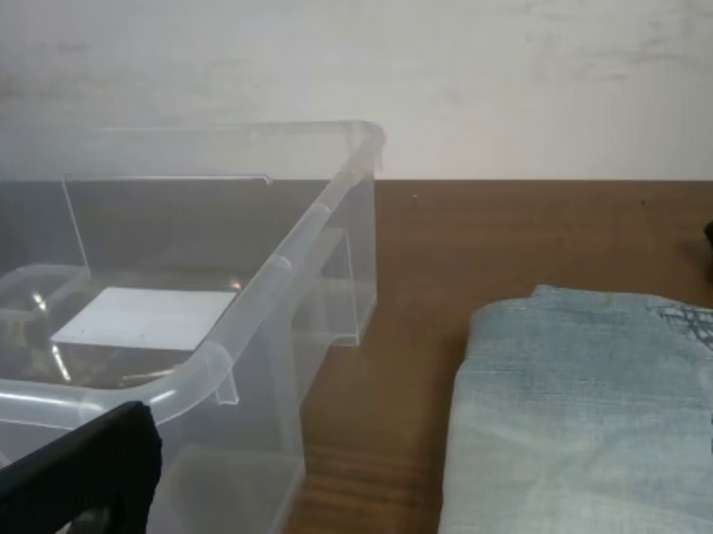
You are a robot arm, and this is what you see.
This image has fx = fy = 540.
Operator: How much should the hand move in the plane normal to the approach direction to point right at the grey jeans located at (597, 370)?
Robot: Right: 92 millimeters, down: 106 millimeters.
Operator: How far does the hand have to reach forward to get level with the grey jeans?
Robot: 149 millimeters.
